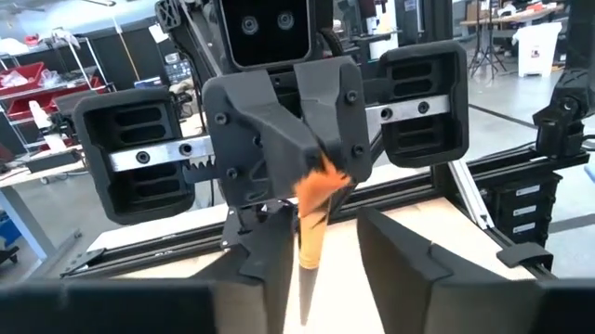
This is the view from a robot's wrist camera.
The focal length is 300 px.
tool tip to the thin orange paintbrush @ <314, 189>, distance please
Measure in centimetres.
Approximately 4.1 cm.

